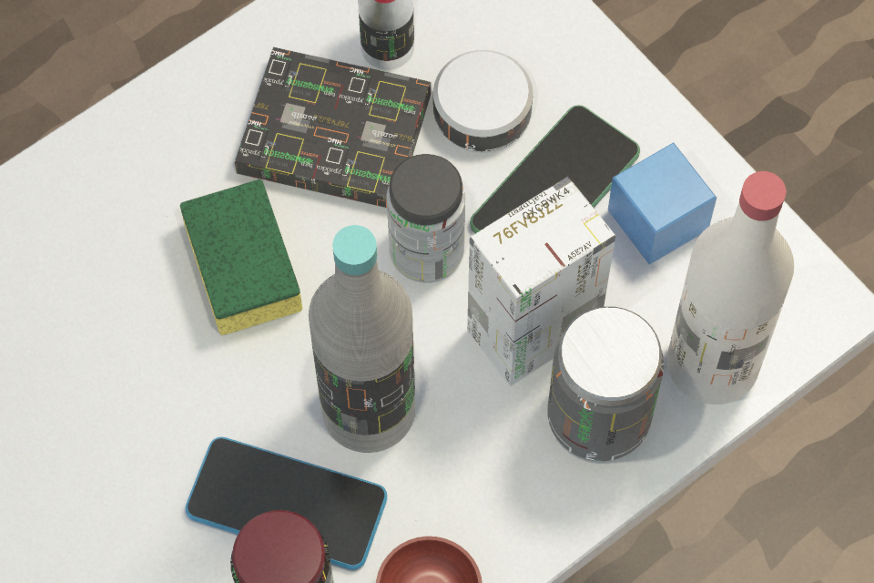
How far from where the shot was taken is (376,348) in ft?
4.99

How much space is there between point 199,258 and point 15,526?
261 millimetres

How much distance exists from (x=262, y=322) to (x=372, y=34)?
266 mm

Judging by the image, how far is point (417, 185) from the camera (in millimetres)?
1666

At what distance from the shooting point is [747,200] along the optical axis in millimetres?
1453

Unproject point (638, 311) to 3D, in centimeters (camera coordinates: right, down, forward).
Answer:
(16.7, 1.7, 174.9)

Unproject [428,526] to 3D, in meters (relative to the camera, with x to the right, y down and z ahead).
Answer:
(-0.007, 0.186, 1.671)

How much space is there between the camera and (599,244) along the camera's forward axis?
1583 millimetres

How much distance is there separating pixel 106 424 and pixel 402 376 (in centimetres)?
27.1

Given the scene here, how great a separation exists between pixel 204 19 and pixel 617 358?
116.4 centimetres

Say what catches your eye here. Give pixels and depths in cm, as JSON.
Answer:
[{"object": "can", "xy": [482, 100], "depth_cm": 179.3}]

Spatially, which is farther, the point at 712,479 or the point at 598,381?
the point at 712,479

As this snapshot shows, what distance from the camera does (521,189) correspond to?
1.79 metres

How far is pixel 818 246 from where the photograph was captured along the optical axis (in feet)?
5.82

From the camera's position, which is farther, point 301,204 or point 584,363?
point 301,204

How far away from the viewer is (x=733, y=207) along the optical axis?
5.870 ft

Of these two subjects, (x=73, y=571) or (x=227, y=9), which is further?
(x=227, y=9)

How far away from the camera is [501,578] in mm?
1653
